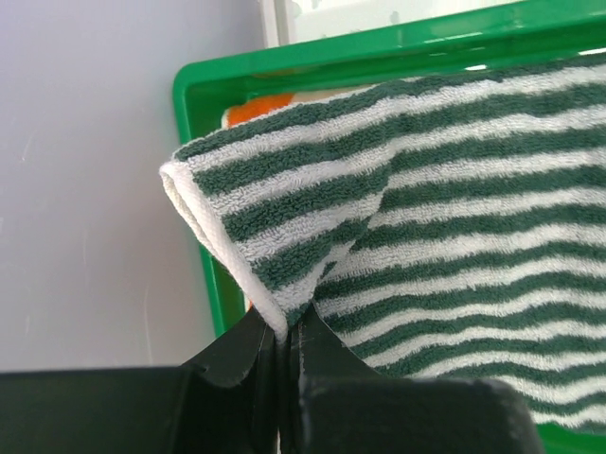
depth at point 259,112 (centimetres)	24.3
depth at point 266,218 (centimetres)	10.8
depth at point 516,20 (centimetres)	14.2
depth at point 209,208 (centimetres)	10.3
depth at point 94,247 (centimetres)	19.7
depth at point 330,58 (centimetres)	18.2
